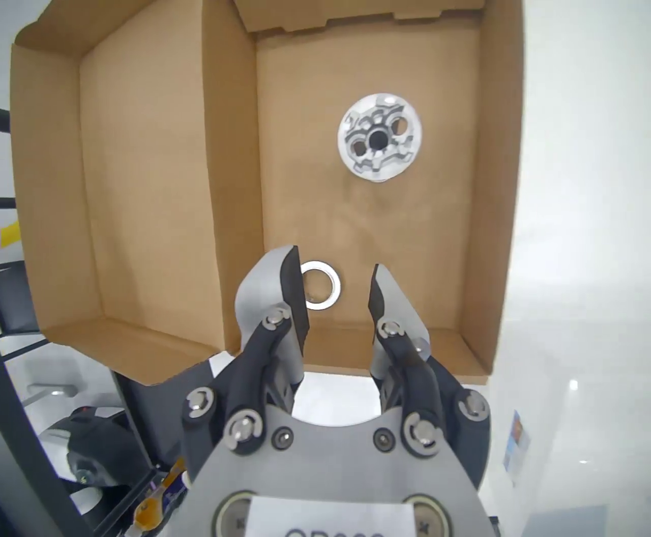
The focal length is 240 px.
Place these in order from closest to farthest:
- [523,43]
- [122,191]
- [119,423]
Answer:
[523,43], [122,191], [119,423]

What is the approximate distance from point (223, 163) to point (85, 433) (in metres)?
1.686

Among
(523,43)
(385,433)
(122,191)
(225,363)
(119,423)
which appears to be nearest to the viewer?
(385,433)

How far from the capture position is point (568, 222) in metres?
0.195

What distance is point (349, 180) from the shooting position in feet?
0.747

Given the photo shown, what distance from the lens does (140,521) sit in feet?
1.654

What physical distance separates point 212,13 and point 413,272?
0.270 metres

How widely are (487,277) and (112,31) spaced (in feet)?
1.348

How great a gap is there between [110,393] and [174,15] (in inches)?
75.14

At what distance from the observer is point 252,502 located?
0.049 meters

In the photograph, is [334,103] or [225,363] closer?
[334,103]

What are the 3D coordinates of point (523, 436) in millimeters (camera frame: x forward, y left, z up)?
(187, -171, -138)

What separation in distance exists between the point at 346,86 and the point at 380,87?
0.031m

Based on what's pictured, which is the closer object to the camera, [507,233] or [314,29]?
[507,233]

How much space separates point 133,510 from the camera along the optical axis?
0.635m

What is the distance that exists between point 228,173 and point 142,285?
0.154 m

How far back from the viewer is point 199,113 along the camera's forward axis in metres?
0.182

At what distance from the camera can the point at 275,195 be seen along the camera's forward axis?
247 millimetres

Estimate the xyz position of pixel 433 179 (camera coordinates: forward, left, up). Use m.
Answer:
(0.211, -0.103, 0.080)

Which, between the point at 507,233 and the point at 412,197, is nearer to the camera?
the point at 507,233

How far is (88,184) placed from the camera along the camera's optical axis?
0.874 ft

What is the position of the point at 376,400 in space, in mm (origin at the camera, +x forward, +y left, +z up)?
(270, -66, -147)

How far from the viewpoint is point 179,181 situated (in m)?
0.202
